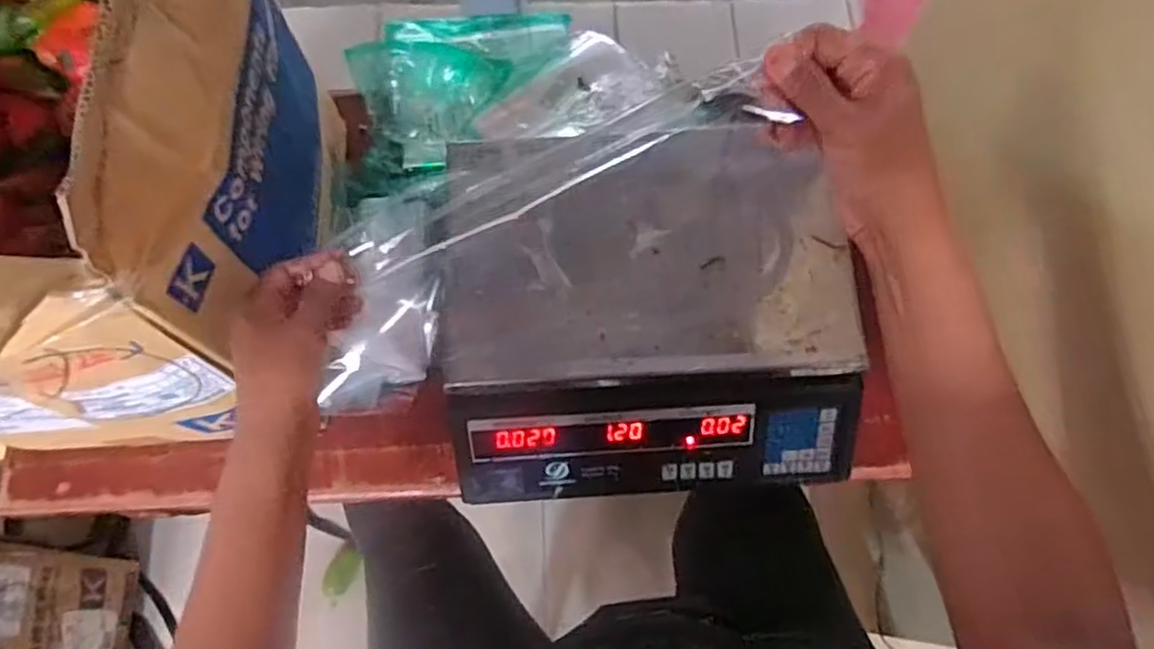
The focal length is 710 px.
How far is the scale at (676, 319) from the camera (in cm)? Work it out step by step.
Edges: (435, 303), (860, 303)
Actual size ≈ 36.6 cm
Apparent size = 860 - 435 = 425 px
Distance from the camera = focal length × actual size / apparent size = 710 × 36.6 / 425 = 61.1 cm
